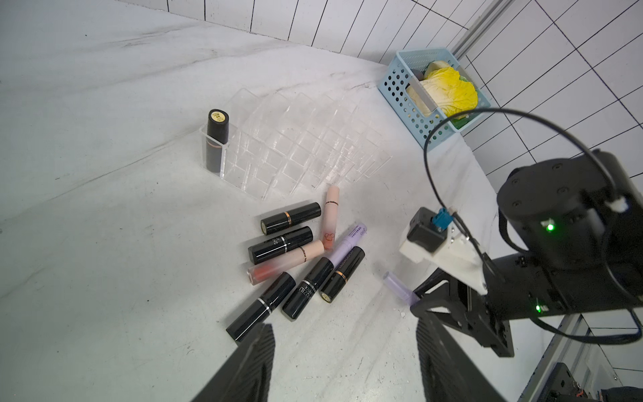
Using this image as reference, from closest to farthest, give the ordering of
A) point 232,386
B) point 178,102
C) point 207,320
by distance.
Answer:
point 232,386, point 207,320, point 178,102

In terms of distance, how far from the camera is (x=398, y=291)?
0.329 meters

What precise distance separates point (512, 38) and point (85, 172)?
885 mm

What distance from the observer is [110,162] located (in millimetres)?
231

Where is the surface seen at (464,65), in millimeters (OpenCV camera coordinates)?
(401, -391, 692)

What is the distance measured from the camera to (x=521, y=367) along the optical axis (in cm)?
39.0

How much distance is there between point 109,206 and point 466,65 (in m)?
0.874

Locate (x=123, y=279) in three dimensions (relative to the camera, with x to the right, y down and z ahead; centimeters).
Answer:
(-18.7, 6.4, 20.1)

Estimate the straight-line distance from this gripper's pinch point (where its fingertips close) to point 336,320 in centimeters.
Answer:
19.9

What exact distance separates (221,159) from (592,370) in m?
0.821

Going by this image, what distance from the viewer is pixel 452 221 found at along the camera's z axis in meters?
0.225

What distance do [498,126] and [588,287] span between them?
60.3cm

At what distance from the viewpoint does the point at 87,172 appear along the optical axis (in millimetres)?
220

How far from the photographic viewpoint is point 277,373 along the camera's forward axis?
8.93 inches

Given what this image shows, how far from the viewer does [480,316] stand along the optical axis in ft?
0.707

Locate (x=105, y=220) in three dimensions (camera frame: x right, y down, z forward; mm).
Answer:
(-213, 16, 212)

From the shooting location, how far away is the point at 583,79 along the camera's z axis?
1.653 ft

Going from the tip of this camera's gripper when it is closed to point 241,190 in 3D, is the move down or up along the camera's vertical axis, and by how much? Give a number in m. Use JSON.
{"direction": "up", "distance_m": 0.064}

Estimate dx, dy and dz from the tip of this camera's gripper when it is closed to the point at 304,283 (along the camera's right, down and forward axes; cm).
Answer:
(-3.2, 3.7, 16.2)

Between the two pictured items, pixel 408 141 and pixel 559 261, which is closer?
pixel 559 261

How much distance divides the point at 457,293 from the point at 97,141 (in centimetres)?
40.4

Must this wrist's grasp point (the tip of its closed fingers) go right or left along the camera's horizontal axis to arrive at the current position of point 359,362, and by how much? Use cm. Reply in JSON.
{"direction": "right", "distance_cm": 3.1}

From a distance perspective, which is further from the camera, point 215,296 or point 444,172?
point 444,172

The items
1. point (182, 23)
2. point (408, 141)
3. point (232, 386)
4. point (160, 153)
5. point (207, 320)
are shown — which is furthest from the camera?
point (408, 141)

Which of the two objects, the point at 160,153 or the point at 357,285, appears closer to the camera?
the point at 160,153

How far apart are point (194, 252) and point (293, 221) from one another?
0.110m

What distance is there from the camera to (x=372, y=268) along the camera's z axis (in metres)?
0.329
